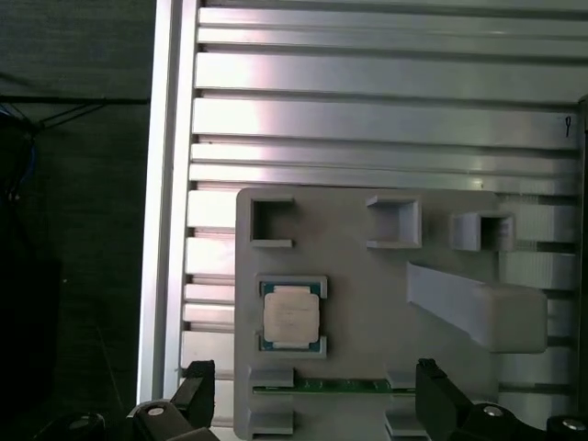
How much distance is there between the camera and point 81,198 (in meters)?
1.17

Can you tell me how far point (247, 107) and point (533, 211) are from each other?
25.8 cm

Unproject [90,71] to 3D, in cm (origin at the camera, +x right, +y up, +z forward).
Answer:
(-66.9, 50.8, 119.7)

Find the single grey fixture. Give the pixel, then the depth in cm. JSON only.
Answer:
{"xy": [367, 277], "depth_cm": 30.0}

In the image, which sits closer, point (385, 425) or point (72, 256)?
point (385, 425)

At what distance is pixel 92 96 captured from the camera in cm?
119.2

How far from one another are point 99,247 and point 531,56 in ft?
3.95

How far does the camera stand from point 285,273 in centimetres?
30.0

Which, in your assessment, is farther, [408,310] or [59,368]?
[59,368]

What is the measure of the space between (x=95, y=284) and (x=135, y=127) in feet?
1.71

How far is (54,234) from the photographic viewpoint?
1.17m

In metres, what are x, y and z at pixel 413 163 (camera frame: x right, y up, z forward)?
(0.103, 0.051, 0.309)

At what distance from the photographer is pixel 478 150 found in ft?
1.01

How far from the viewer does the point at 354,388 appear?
283 mm

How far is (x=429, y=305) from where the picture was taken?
0.839 ft

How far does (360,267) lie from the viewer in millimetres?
300

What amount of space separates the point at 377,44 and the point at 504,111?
123 mm

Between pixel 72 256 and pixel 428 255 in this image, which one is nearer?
pixel 428 255
